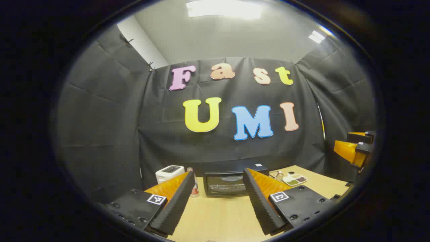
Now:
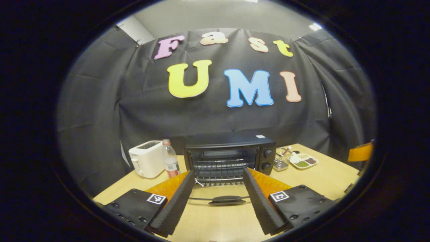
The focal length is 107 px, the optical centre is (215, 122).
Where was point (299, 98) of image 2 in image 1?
[296, 127]
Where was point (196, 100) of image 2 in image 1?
[209, 134]
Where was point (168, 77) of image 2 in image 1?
[184, 112]
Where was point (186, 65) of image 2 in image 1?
[199, 101]
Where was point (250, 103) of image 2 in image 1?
[253, 136]
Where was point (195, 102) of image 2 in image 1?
[207, 135]
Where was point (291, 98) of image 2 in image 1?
[289, 128]
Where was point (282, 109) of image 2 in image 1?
[281, 138]
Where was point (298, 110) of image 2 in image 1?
[295, 136]
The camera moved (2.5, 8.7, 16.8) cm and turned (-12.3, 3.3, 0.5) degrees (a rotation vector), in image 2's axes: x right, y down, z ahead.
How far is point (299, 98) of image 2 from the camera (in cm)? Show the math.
Match in image 1: (296, 127)
Lens distortion: too large to triangulate
Estimated depth ≈ 68.7 cm
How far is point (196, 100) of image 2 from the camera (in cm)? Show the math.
Match in image 1: (209, 134)
Lens distortion: too large to triangulate
Estimated depth ≈ 68.3 cm
